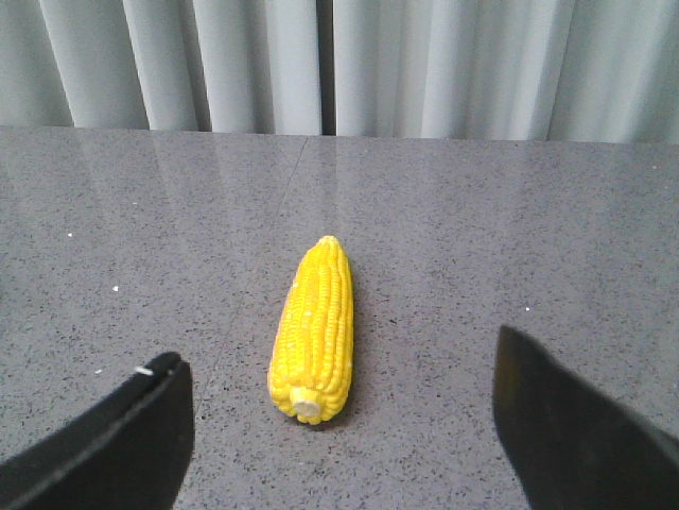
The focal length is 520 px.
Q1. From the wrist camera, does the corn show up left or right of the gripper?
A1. Left

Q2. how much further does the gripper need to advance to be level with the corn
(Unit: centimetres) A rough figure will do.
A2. About 16 cm

